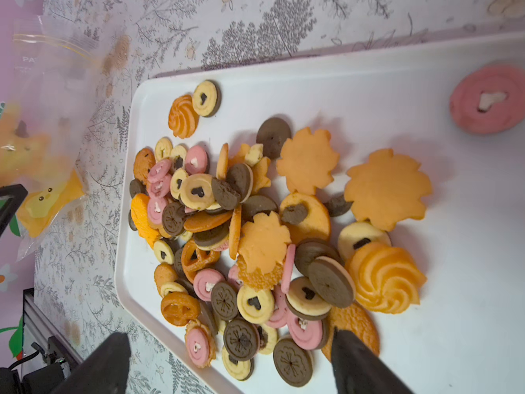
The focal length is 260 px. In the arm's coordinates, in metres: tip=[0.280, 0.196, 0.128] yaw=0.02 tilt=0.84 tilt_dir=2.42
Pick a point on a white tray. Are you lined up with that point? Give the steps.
White tray: pixel (509, 245)
Going straight down, the gripper lands at: (323, 293)
Offset right in the picture ≈ 0.086 m
Offset up in the picture ≈ 0.031 m
Picture right, in the arm's axes = (cos(yaw), sin(yaw)) = (cos(0.02), sin(0.02)) = (1.000, 0.020)
Picture up, in the arm's axes = (-sin(yaw), cos(yaw)) = (-0.020, 1.000)
Move = offset right × picture right + offset up × picture up = 0.086 × (1.000, 0.020) + 0.031 × (-0.020, 1.000) = (0.085, 0.033) m
Target = tip + move = (0.280, 0.196) + (0.085, 0.033) = (0.365, 0.229) m
Distance to move = √(0.085² + 0.033²) = 0.091 m
Lined up (within 0.02 m)? 0.091 ≥ 0.02, so no
